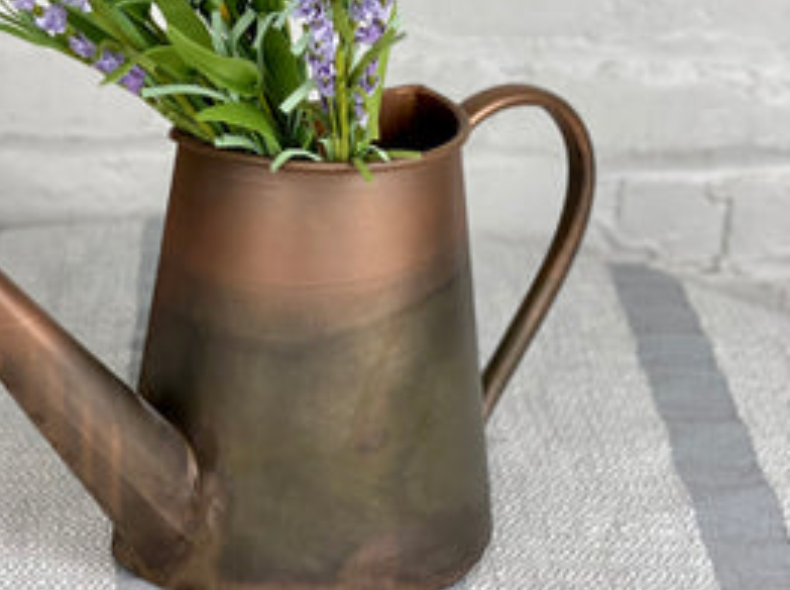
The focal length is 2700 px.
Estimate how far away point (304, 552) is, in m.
1.010
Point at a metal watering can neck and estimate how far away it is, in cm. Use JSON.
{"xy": [28, 352], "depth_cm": 99.4}
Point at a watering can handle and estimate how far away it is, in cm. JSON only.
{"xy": [561, 234], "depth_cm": 111.7}
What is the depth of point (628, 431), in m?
1.176
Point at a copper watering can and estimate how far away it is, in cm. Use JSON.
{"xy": [267, 358], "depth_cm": 99.4}
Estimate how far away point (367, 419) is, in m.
1.000
